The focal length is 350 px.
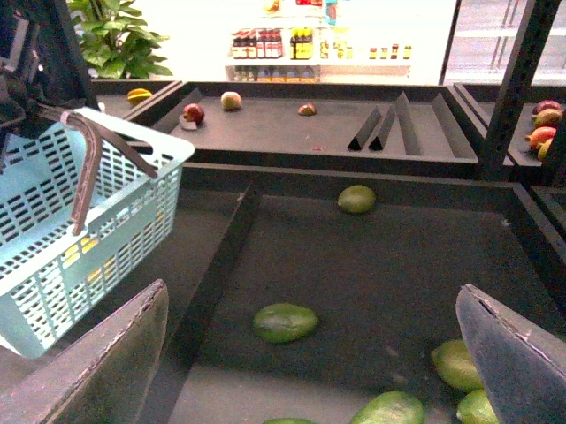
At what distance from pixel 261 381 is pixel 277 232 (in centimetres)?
35.2

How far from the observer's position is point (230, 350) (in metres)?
0.546

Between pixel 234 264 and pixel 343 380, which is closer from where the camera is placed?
pixel 343 380

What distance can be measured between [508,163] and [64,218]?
964mm

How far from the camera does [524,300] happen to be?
60.2 cm

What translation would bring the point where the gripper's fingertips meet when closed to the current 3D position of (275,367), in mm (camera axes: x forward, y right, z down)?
(420, -20, 201)

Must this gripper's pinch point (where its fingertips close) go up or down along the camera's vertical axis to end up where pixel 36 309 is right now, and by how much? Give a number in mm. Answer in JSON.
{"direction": "down", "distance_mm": 82}

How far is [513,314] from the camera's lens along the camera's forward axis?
0.085 meters

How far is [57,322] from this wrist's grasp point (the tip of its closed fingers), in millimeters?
454

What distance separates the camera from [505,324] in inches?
3.17

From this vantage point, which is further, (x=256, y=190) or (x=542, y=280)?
(x=256, y=190)

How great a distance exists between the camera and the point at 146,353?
8.6 centimetres

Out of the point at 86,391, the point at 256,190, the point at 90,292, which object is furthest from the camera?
the point at 256,190

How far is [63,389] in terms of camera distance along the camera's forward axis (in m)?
0.061

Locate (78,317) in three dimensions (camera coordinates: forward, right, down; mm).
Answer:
(469, -276, 136)

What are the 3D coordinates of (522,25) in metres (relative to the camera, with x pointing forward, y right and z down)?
(0.659, 0.451, -0.361)

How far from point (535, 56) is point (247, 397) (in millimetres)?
801

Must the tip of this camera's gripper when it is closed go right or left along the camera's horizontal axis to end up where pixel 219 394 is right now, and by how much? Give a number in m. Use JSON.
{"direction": "left", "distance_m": 0.097}

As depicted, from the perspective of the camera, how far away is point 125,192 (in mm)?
452

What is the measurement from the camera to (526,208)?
28.60 inches

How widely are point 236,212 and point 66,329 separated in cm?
38.0

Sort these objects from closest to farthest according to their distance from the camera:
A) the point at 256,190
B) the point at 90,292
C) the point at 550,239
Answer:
1. the point at 90,292
2. the point at 550,239
3. the point at 256,190

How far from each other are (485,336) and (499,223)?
837 mm

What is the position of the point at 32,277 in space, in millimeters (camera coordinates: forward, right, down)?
(363, -262, 64)

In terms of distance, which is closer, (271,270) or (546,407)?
(546,407)

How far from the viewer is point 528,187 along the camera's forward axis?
82.1 cm

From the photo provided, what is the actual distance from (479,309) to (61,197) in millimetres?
749
